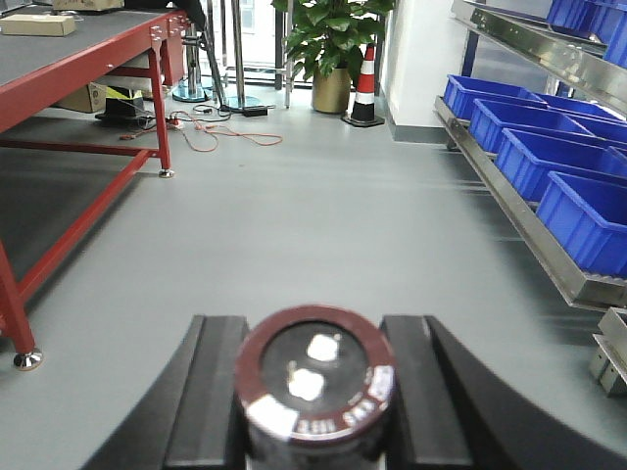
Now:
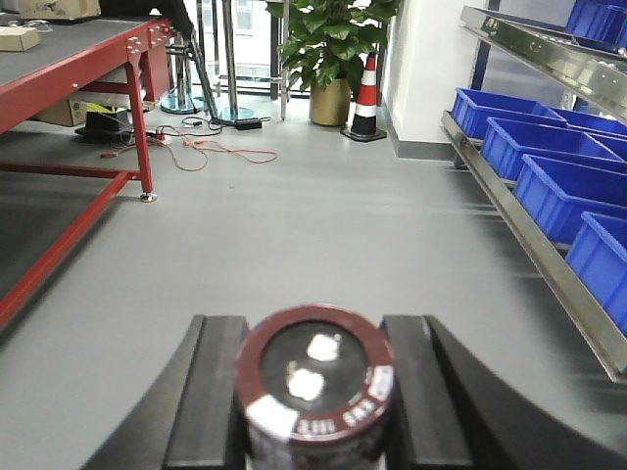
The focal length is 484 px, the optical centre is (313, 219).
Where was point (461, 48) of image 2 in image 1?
[453, 38]
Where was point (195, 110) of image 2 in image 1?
[206, 98]
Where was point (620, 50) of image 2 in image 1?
[591, 37]
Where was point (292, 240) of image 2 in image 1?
[298, 210]
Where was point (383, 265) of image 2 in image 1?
[380, 231]
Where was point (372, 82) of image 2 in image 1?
[371, 71]
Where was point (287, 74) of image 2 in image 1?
[291, 65]
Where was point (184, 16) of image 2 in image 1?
[198, 8]
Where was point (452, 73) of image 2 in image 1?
[444, 62]
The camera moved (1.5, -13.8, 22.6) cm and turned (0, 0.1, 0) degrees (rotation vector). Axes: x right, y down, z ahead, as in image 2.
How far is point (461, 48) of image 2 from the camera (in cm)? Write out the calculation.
Match in image 1: (453, 38)
Lens distortion: small
Corrected for the turn = (453, 38) rotated by (0, -0.1, 0) degrees = (452, 38)
Disparity in y = 38 − 48 = -10 px
Pixels from centre = 38 − 219 = -181 px
Depth = (focal length × move down − pixels from centre × move ahead) / disparity = (484 × (-13.8) − (-181) × 22.6) / (-10) = (-6679.2 − (-4090.6)) / (-10) = -2588.6 / (-10) = 258.9 cm
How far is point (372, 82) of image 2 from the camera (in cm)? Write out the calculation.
Match in image 1: (371, 71)
Lens distortion: small
Corrected for the turn = (371, 71) rotated by (0, -0.1, 0) degrees = (370, 71)
Disparity in y = 71 − 82 = -11 px
Pixels from centre = 71 − 219 = -148 px
Depth = (focal length × move down − pixels from centre × move ahead) / disparity = (484 × (-13.8) − (-148) × 22.6) / (-11) = (-6679.2 − (-3344.8)) / (-11) = -3334.4 / (-11) = 303.1 cm
